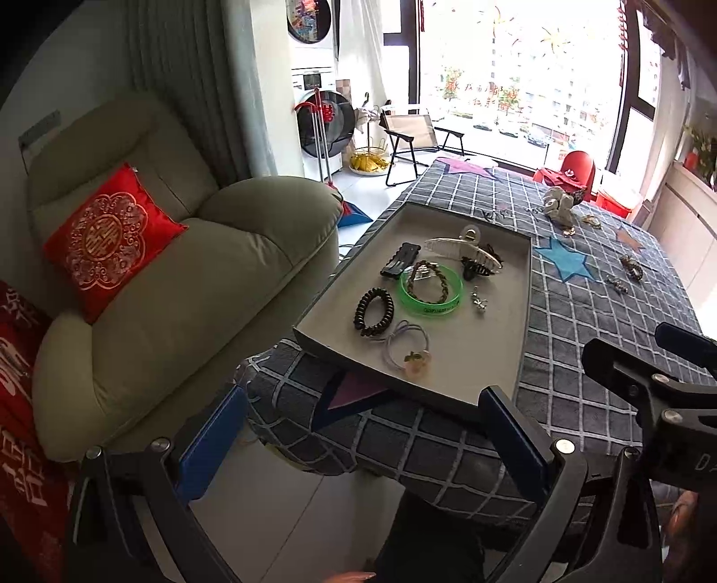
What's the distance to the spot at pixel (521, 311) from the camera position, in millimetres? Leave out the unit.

293

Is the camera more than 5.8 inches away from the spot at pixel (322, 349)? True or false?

True

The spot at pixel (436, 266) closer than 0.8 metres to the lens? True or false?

True

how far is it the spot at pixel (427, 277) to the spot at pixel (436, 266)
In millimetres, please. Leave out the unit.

21

